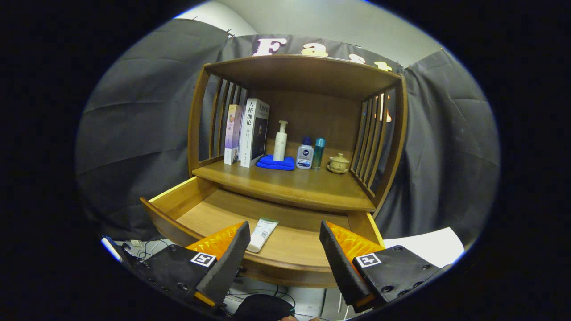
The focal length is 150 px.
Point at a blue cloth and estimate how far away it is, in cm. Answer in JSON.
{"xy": [266, 162], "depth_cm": 51.3}
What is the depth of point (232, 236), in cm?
10.6
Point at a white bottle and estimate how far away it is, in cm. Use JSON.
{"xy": [280, 135], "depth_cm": 54.5}
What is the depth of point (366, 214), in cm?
30.3
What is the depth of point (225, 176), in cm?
38.6
